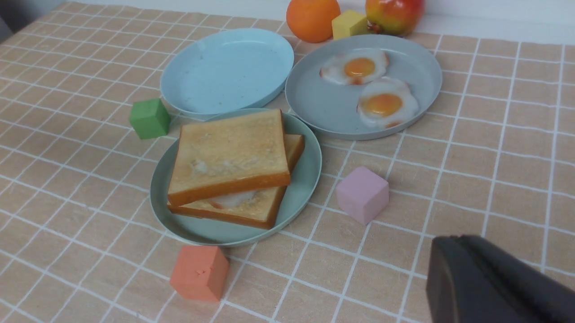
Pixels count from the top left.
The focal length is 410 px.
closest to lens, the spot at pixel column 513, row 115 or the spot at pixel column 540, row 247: The spot at pixel column 540, row 247
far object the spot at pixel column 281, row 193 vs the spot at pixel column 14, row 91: The spot at pixel column 14, row 91
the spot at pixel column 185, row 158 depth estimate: 42.2 centimetres
